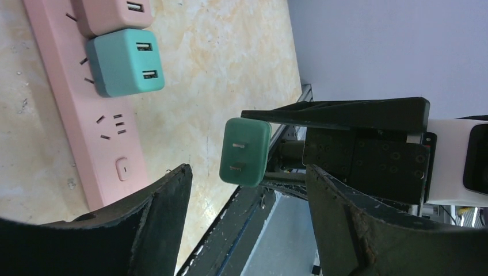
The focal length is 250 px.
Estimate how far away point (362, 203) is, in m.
0.086
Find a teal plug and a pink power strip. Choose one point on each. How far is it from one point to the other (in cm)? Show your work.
Teal plug: at (122, 53), depth: about 15.7 cm
Pink power strip: at (99, 121), depth: about 18.3 cm
Offset in the image plane: about 5.2 cm
Depth offset = 18.3 - 15.7 = 2.6 cm
Total distance = sqrt(offset in the image plane^2 + depth offset^2) = sqrt(5.2^2 + 2.6^2) = 5.8 cm
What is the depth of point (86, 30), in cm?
16.7
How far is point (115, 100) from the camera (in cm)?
19.4
